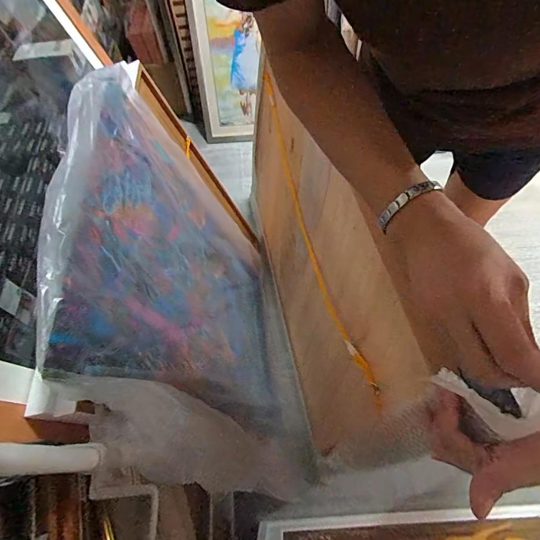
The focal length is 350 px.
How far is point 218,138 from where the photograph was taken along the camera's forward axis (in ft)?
5.156

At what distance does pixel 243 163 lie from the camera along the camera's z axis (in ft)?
4.997

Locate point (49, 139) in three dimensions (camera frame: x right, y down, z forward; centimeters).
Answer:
(-43.4, -25.7, 68.4)

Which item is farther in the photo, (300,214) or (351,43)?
(300,214)

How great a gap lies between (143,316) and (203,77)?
134.2 centimetres

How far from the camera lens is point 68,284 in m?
0.363

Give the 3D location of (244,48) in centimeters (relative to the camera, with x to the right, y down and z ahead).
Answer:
(-10.4, -89.0, 140.0)

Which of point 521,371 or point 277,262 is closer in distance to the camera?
point 521,371

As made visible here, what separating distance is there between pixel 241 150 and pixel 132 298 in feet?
3.981

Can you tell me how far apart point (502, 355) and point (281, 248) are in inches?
32.88

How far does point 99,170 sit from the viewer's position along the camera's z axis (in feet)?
1.557

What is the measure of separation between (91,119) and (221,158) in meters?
1.057

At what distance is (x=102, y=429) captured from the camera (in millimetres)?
374

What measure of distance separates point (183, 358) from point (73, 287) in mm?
224

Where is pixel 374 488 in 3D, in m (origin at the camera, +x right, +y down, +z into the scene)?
(0.268, 0.558, 0.890)

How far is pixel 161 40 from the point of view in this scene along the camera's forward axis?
1.464 meters

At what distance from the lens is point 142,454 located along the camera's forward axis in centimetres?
37.0

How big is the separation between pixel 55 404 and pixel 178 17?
1.474 metres

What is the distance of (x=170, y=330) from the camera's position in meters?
0.526

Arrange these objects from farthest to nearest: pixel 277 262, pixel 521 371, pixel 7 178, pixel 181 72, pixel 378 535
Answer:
1. pixel 181 72
2. pixel 277 262
3. pixel 378 535
4. pixel 7 178
5. pixel 521 371

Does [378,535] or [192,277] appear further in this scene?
[378,535]

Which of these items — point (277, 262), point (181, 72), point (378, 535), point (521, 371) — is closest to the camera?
point (521, 371)

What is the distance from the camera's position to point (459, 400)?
317 millimetres
